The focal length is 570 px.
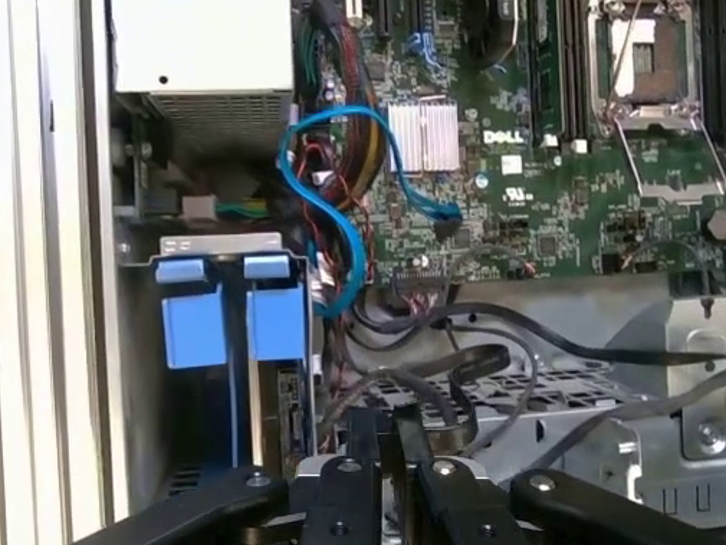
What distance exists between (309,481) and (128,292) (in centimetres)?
13.0

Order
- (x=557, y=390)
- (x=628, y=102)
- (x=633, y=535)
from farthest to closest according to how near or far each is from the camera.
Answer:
(x=628, y=102) → (x=557, y=390) → (x=633, y=535)

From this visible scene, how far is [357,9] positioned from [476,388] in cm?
23.6

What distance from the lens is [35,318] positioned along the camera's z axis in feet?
1.10

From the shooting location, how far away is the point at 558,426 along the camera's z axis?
29.3 cm

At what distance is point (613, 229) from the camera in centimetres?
38.1

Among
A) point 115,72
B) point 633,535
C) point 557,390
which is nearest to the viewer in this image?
point 633,535

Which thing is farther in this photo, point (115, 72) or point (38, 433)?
point (38, 433)

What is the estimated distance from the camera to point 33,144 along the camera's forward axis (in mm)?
331

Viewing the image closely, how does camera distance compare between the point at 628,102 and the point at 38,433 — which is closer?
the point at 38,433

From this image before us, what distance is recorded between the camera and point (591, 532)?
8.8 cm

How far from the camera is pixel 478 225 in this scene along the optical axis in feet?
1.20

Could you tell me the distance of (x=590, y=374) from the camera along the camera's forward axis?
359 millimetres

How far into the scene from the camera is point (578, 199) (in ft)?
1.23

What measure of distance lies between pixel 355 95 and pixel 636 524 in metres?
0.23

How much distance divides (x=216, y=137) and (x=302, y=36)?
78 millimetres

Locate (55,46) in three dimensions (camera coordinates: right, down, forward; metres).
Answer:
(-0.188, -0.138, 0.332)

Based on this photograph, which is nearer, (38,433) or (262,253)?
(262,253)

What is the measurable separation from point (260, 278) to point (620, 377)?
0.751 ft

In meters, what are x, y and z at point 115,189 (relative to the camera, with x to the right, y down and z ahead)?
(-0.087, -0.029, 0.195)

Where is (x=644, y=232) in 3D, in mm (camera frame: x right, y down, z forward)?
(187, -27, 386)

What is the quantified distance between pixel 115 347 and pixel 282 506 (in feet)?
0.38

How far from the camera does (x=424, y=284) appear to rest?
355 mm
